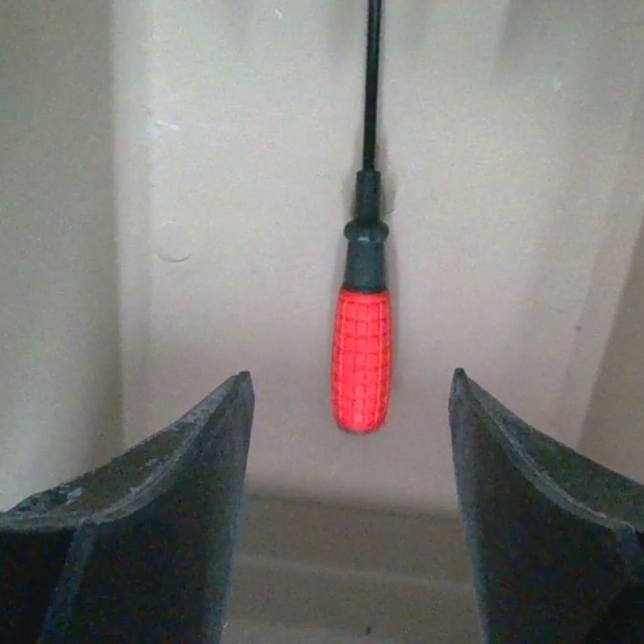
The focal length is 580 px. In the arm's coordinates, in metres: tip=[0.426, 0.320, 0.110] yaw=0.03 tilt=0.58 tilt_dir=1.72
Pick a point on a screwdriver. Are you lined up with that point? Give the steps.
Screwdriver: at (362, 356)
Where the gripper would land: (367, 312)
Error right in the image ≈ -0.002 m
Error up in the image ≈ -0.017 m
Image right, in the arm's axes = (cos(yaw), sin(yaw)) = (cos(0.03), sin(0.03)) = (1.000, 0.030)
Image up, in the arm's axes = (-sin(yaw), cos(yaw)) = (-0.030, 1.000)
Move = error right × image right + error up × image up = -0.002 × (1.000, 0.030) + (-0.017) × (-0.030, 1.000) = (-0.001, -0.017) m
New position = tip + move = (0.426, 0.320) + (-0.001, -0.017) = (0.425, 0.303) m
Length of the move = √((-0.001)² + (-0.017)²) = 0.017 m
Lined up (within 0.02 m)? 0.017 < 0.02, so yes
